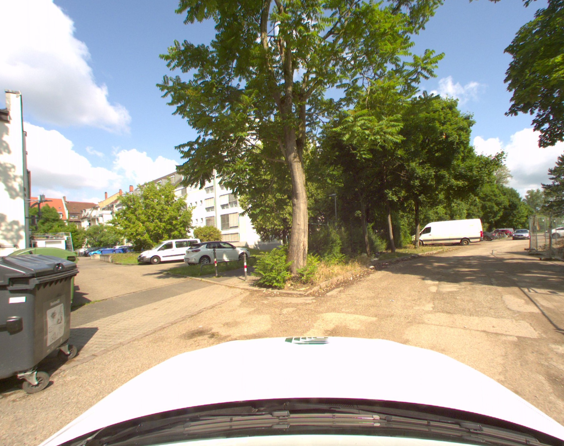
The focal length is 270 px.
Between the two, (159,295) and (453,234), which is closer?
(159,295)

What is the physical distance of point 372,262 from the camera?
12351 mm

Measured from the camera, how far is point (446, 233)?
2643 cm

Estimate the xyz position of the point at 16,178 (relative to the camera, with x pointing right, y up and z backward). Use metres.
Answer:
(-12.61, 2.07, -13.91)

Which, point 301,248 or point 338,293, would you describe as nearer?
point 338,293

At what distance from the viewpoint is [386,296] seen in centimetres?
615

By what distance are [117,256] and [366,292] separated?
29140 mm

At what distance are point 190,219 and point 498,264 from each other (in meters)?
27.1

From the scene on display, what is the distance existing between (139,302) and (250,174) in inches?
179

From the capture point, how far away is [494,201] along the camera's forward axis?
146ft

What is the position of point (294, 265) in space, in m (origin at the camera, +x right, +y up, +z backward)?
(0.40, -1.26, -7.99)

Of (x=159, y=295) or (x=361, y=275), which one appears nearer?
(x=159, y=295)

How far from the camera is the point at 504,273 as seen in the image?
26.5 feet

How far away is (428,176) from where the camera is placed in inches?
599

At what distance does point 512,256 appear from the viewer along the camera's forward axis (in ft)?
40.7

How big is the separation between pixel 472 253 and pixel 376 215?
13666 millimetres

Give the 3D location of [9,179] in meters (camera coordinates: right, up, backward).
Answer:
(-12.82, 1.98, -13.78)

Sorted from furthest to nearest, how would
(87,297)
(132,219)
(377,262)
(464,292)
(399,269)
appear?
(132,219)
(377,262)
(399,269)
(464,292)
(87,297)

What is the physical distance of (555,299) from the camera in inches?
195

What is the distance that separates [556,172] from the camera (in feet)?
160

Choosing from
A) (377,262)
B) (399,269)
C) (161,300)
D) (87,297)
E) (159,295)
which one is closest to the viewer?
(87,297)

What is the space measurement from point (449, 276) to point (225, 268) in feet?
31.4

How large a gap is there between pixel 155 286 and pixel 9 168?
10.7 meters
